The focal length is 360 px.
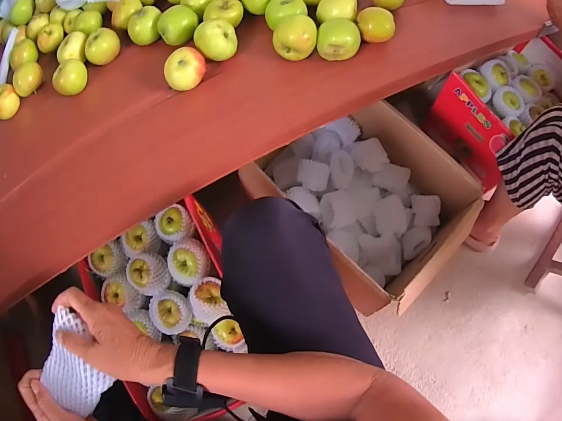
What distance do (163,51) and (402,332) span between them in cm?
76.2

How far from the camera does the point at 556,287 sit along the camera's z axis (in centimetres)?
73.6

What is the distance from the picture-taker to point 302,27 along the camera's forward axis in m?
0.446

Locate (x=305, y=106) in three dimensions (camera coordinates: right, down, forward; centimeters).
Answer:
(3.2, -14.6, 48.7)

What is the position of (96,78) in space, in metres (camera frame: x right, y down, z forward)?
(-0.330, -0.214, 0.524)

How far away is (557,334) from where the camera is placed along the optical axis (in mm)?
706

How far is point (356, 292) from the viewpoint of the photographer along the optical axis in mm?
599

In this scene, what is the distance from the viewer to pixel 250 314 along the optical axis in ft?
1.252

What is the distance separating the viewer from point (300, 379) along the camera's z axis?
29.0cm

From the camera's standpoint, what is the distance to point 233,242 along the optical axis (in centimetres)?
38.2

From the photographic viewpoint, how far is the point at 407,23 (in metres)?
0.527

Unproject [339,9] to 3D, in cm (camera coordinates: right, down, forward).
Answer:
(7.5, -30.5, 47.4)

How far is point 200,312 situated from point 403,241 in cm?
45.6

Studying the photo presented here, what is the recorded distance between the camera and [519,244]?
775 millimetres

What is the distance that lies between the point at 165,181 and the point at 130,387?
0.363 metres

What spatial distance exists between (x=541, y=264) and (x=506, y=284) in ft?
0.403

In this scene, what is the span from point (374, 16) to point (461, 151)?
1.728 feet
